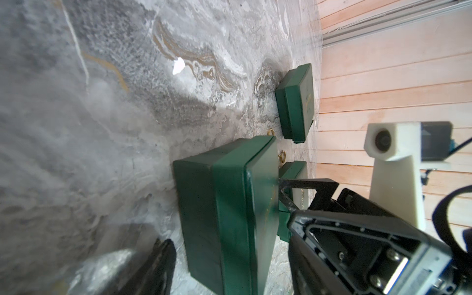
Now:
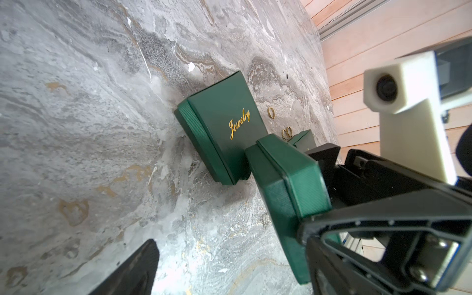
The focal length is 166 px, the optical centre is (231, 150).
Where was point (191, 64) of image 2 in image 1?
[179, 61]
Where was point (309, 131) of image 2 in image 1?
[305, 163]
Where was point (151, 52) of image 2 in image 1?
[95, 25]
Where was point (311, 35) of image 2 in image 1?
[316, 39]
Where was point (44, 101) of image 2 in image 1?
out of view
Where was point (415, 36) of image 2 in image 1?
[408, 72]
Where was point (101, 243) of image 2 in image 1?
out of view
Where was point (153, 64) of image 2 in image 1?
[97, 53]
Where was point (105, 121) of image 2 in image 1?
out of view
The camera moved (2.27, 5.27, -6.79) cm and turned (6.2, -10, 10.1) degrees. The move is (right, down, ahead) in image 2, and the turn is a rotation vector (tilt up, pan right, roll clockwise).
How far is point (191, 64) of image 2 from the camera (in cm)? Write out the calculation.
In image 1: (179, 61)
Lens distortion: small, but non-square pixels can throw off triangulation
Depth: about 18.2 cm
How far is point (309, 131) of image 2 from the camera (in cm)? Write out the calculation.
In image 1: (305, 163)
Lens distortion: small
Corrected for the turn = (305, 163) rotated by (-6.2, 10, -10.1) degrees = (347, 166)
Disparity in x = 347 - 309 = 38 px
Pixels from centre = 347 - 231 = 116 px
Depth = (focal length * move right - pixels from centre * move ahead) / disparity = (166 * 2.27 - 116 * (-6.79)) / 38 = (376.82 - (-787.64)) / 38 = 1164.46 / 38 = 30.6 cm
